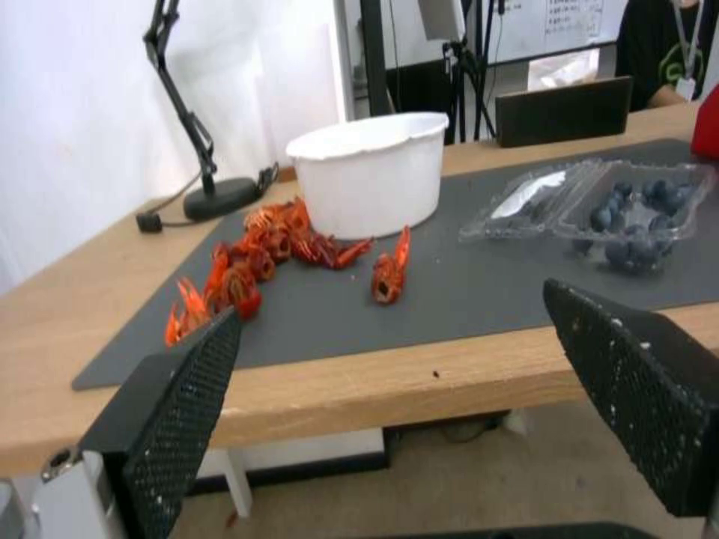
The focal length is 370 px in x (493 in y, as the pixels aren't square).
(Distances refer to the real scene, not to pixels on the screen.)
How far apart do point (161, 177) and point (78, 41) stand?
25.5 cm

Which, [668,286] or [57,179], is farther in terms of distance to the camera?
[57,179]

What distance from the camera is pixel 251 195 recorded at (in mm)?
711

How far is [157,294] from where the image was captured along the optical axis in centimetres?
44.1

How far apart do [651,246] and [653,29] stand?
1.845m

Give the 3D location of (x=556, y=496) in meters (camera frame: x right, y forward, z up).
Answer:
(0.555, 1.018, -0.471)

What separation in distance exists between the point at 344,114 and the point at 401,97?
5.935ft

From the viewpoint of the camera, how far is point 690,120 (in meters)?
0.670

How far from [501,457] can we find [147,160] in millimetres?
1169

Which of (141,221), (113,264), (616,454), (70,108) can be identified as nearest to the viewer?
(113,264)

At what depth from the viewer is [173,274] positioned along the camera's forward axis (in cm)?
48.6

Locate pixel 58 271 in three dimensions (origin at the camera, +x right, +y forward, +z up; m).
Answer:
(-0.479, 0.578, 0.003)

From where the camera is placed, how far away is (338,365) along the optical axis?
0.282 meters

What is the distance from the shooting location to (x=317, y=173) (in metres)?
0.439

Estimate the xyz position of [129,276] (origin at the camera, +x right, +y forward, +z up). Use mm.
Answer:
(-321, 510, -3)

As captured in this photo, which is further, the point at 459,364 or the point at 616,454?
the point at 616,454

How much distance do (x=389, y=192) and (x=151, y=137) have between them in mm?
679

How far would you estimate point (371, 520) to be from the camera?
1045mm

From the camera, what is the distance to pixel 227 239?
0.565 meters

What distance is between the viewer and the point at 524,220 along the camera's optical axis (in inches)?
14.85

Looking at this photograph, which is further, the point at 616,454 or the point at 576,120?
the point at 616,454

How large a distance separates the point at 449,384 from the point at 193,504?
1.210 metres

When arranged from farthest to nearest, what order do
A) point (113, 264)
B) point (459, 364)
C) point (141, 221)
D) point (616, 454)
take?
point (616, 454), point (141, 221), point (113, 264), point (459, 364)
